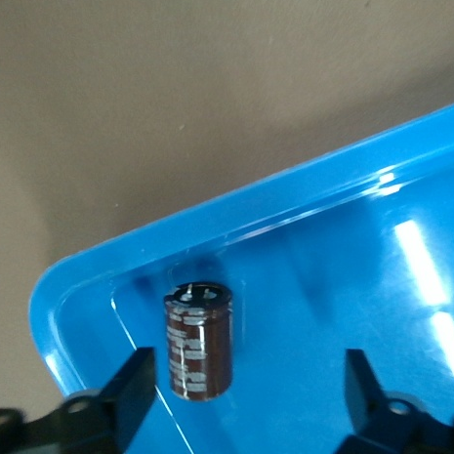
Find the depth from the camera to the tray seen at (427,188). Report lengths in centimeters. It's roughly 15 cm from the lens.
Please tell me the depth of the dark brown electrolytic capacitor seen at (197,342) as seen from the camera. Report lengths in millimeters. Close to 146 mm.
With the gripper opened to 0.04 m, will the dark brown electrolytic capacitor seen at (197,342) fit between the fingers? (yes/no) Yes
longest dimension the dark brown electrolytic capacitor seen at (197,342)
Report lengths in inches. Looks like 2 in.
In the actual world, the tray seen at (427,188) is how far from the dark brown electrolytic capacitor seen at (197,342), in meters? About 0.11 m apart.
